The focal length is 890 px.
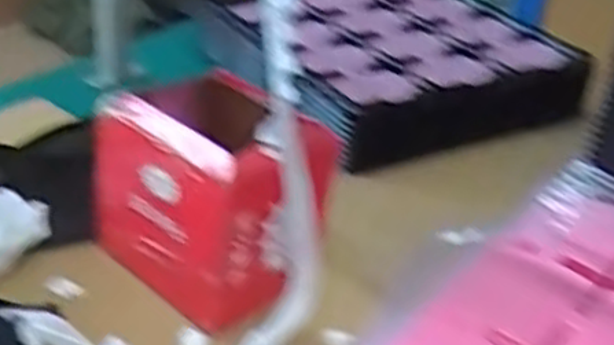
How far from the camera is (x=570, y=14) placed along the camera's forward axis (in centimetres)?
185.4

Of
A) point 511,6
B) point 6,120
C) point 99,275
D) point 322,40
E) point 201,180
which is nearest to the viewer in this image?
point 201,180

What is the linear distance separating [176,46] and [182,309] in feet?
1.707

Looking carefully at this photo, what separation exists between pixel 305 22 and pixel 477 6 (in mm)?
218

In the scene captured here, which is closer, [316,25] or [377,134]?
[377,134]

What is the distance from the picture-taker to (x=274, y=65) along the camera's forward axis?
0.502 metres

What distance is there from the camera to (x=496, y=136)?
0.921 metres

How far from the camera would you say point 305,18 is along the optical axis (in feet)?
3.481

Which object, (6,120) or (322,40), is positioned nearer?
(6,120)

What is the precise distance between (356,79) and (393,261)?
196 mm

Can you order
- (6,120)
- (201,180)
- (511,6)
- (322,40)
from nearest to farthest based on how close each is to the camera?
1. (201,180)
2. (6,120)
3. (322,40)
4. (511,6)

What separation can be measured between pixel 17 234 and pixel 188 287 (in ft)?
0.506

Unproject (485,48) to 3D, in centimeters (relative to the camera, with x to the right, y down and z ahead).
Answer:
(19.6, -13.6, 100.6)

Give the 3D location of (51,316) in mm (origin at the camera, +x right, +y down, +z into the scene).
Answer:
(-185, 105, 631)

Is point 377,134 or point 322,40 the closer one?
point 377,134

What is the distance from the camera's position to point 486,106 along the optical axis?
0.914 m

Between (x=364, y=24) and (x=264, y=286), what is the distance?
466 millimetres

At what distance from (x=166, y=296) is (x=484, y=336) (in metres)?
0.284

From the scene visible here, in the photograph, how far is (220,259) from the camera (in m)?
0.657

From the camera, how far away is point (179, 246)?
0.682 m

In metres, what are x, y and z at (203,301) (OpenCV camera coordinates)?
(-0.079, 0.099, 0.676)

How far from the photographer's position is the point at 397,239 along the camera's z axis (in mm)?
946

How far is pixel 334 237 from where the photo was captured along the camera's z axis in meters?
0.941
